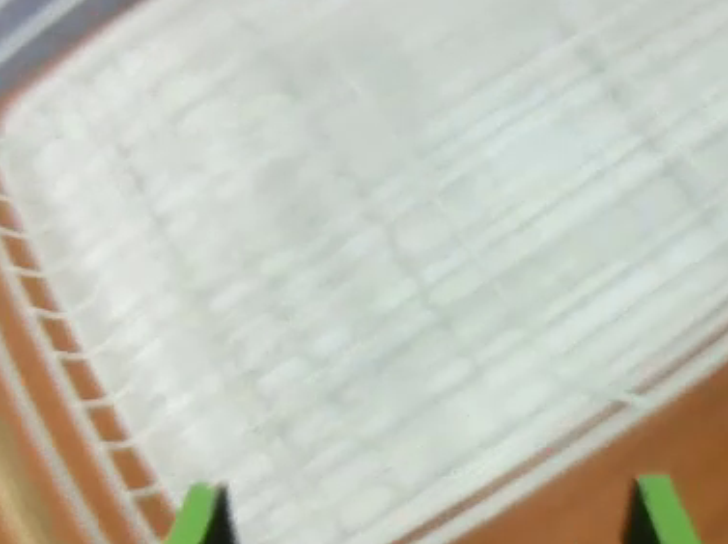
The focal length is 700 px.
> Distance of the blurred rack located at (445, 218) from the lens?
34 cm
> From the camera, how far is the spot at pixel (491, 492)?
32 cm
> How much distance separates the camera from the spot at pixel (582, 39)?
35 cm
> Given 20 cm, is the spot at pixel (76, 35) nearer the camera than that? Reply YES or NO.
NO
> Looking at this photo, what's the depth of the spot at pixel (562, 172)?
34 cm
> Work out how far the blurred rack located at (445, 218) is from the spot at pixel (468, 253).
2 cm
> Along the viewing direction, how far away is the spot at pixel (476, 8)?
36 cm
